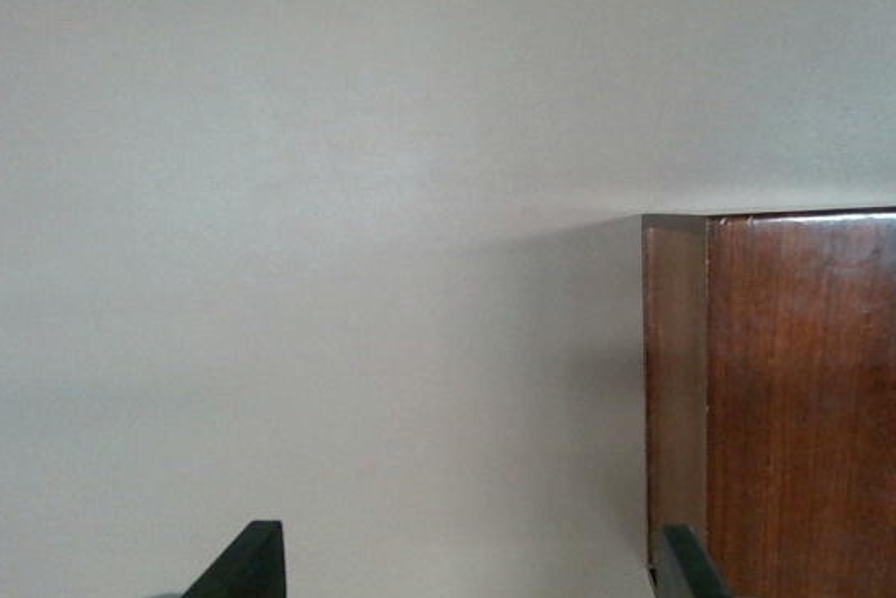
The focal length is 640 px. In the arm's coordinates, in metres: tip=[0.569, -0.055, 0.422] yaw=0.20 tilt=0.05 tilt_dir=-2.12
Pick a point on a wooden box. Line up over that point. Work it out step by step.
Wooden box: pixel (839, 355)
Going straight down, the gripper lands at: (516, 326)
Error right in the image ≈ 0.197 m
Error up in the image ≈ 0.009 m (measured parallel to the ground, though from here the point appears below the landing spot)
Image right, in the arm's axes = (cos(yaw), sin(yaw)) = (cos(0.20), sin(0.20)) = (0.980, 0.199)
Image up, in the arm's axes = (-sin(yaw), cos(yaw)) = (-0.199, 0.980)
Move = error right × image right + error up × image up = 0.197 × (0.980, 0.199) + 0.009 × (-0.199, 0.980) = (0.191, 0.048) m
New position = tip + move = (0.569, -0.055) + (0.191, 0.048) = (0.760, -0.007) m
Distance to move = √(0.191² + 0.048²) = 0.197 m
Lined up to begin with (within 0.02 m)? 0.197 ≥ 0.02, so no
